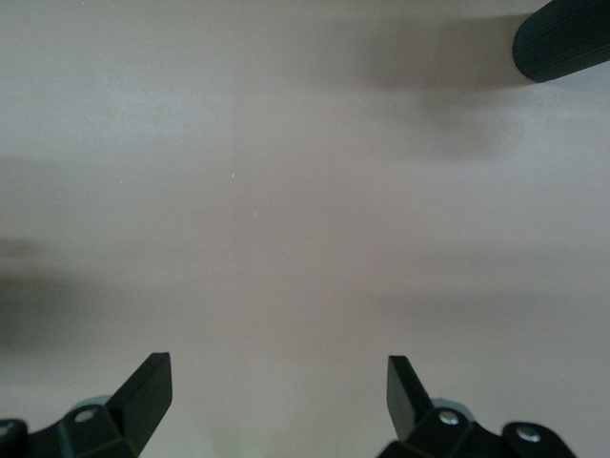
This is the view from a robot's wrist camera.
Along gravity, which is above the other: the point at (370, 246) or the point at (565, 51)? the point at (565, 51)
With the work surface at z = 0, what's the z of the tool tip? 419 mm
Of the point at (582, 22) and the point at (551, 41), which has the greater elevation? the point at (582, 22)
